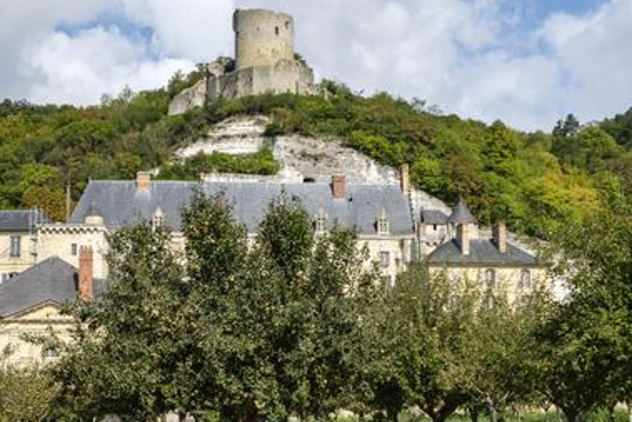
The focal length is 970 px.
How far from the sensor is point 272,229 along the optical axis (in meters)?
20.0

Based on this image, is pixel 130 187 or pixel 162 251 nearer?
pixel 162 251

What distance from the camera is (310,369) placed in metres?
19.0

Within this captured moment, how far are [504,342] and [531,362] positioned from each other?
4691mm

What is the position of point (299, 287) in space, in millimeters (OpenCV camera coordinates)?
(-336, 1548, 19489)

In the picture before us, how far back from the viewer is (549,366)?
23.6 metres

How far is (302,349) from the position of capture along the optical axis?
18356 millimetres

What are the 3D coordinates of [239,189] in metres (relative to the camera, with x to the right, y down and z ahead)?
(-5.21, -1.46, 66.12)

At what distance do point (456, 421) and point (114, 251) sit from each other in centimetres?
2549

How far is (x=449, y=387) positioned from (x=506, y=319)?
359 cm

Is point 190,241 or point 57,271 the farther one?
point 57,271

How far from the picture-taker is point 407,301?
3278cm

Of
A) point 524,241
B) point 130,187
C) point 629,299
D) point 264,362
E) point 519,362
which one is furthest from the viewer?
point 524,241

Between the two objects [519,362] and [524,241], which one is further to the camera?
[524,241]

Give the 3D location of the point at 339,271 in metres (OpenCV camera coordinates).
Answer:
(0.48, 1.23, 19.71)

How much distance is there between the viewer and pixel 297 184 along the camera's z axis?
2621 inches

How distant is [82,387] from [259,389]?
12.5 feet

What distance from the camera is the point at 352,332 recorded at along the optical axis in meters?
19.2

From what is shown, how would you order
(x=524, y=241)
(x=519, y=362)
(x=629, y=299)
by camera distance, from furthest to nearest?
1. (x=524, y=241)
2. (x=519, y=362)
3. (x=629, y=299)

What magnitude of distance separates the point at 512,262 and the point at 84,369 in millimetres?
45501

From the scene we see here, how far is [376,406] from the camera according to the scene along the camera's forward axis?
32.7 m

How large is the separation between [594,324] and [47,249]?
155 feet

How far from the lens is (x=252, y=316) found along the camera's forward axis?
1878cm
